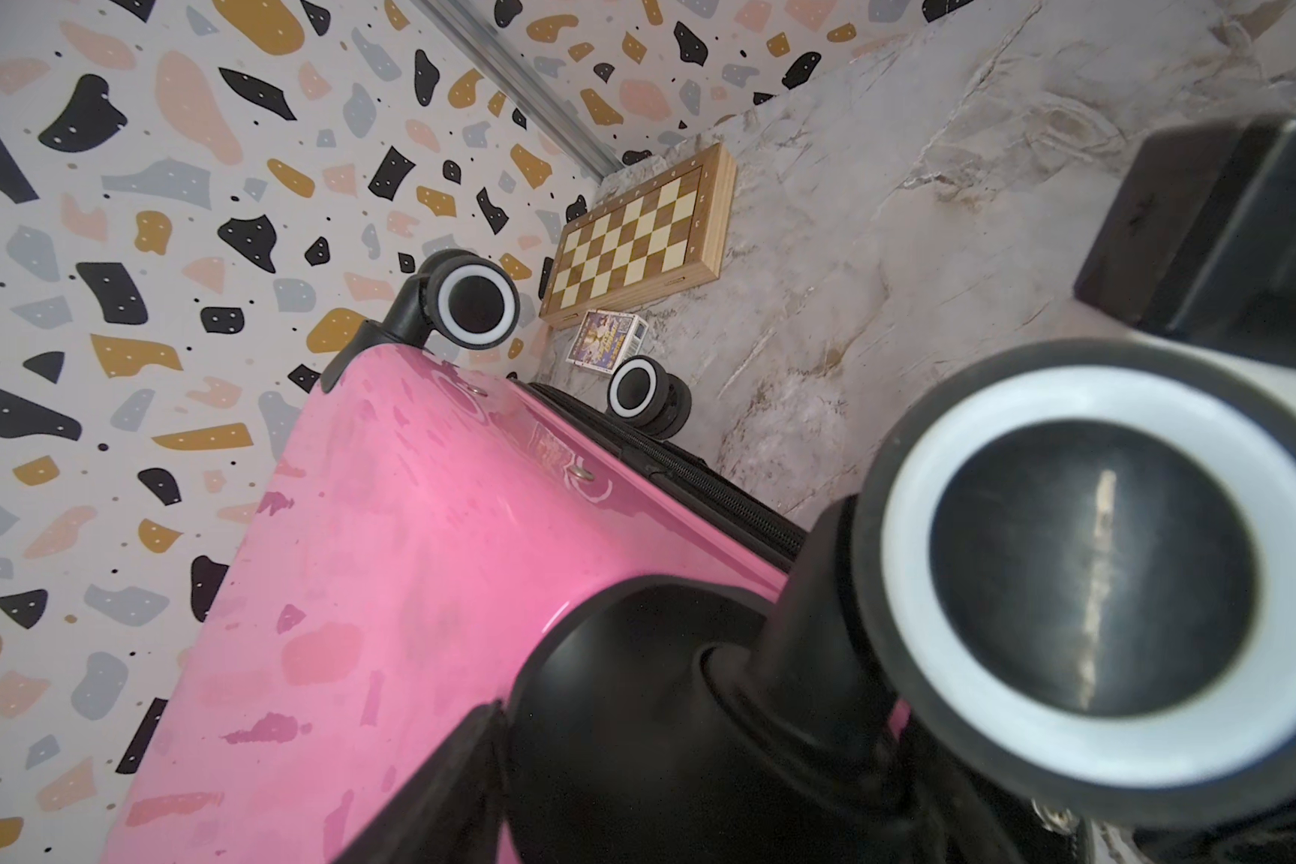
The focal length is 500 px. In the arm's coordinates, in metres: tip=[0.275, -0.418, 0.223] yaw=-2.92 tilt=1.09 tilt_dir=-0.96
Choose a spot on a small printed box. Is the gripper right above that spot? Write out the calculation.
Small printed box: at (610, 334)
Where the gripper would land: (961, 724)
Gap right in the picture ≈ -0.243 m
Gap up in the picture ≈ 0.318 m
Picture right, in the arm's axes = (cos(yaw), sin(yaw)) = (cos(-2.92), sin(-2.92)) = (-0.976, -0.220)
Picture up, in the arm's axes = (-sin(yaw), cos(yaw)) = (0.220, -0.976)
Move = gap right × picture right + gap up × picture up = -0.243 × (-0.976, -0.220) + 0.318 × (0.220, -0.976) = (0.307, -0.257) m
Target = tip + move = (0.275, -0.418) + (0.307, -0.257) = (0.582, -0.675) m
Length of the move = √(0.307² + (-0.257)²) = 0.400 m
Lined up (within 0.02 m)? 0.400 ≥ 0.02, so no
